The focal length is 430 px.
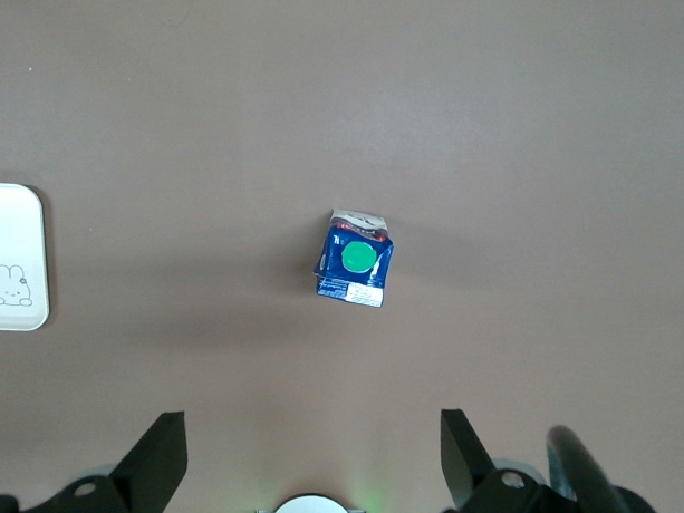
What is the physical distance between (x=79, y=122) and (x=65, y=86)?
50mm

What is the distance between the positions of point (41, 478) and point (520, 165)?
2.980 ft

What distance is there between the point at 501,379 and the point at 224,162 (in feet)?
1.77

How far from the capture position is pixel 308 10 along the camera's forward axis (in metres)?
0.59

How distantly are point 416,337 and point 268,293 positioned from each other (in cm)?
23.8

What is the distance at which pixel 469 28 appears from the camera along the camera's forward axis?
1.941 feet

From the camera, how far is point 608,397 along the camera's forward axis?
2.261ft

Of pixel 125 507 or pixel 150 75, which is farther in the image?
pixel 150 75

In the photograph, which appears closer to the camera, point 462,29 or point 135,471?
point 135,471

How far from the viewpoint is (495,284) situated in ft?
2.15

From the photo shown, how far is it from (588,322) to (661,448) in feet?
0.86

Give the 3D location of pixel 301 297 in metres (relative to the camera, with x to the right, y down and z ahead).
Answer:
(-0.061, 0.062, 0.655)

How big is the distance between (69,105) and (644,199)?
841mm

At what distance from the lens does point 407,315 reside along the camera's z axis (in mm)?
662

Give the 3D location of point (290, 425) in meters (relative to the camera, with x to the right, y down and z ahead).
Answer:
(-0.083, 0.272, 0.691)

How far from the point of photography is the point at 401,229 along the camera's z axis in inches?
25.14

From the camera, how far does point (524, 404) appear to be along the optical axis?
2.262ft

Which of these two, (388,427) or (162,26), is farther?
(388,427)

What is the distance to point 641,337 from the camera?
672 millimetres

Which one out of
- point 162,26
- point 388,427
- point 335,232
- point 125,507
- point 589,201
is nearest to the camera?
point 125,507

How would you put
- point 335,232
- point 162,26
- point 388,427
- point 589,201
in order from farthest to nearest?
point 388,427 > point 589,201 > point 162,26 > point 335,232

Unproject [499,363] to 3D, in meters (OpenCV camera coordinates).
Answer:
(0.248, 0.168, 0.677)

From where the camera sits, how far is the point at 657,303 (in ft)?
2.17
